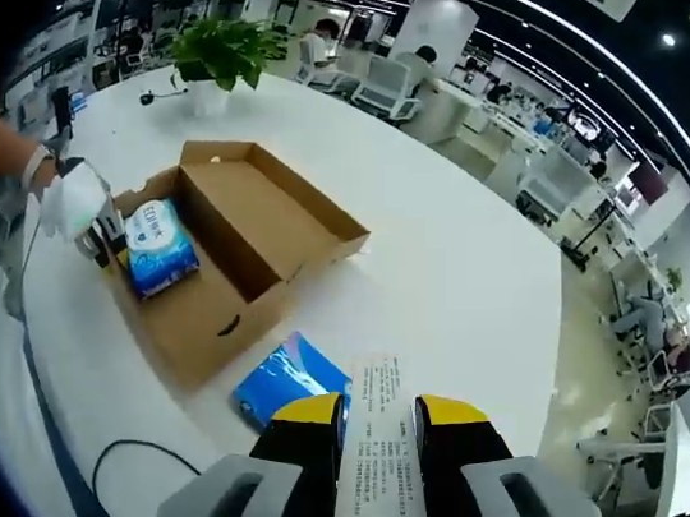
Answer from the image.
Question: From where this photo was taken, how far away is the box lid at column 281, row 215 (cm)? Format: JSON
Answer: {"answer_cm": 38.3}

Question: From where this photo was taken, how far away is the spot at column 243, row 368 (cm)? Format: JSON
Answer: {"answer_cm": 28.8}

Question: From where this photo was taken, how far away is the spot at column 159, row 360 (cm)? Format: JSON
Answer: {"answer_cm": 26.0}

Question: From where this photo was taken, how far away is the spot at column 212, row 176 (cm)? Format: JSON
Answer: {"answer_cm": 37.6}

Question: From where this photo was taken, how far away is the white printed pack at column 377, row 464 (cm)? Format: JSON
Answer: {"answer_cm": 6.5}

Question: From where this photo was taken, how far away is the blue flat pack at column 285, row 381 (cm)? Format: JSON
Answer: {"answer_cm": 23.1}

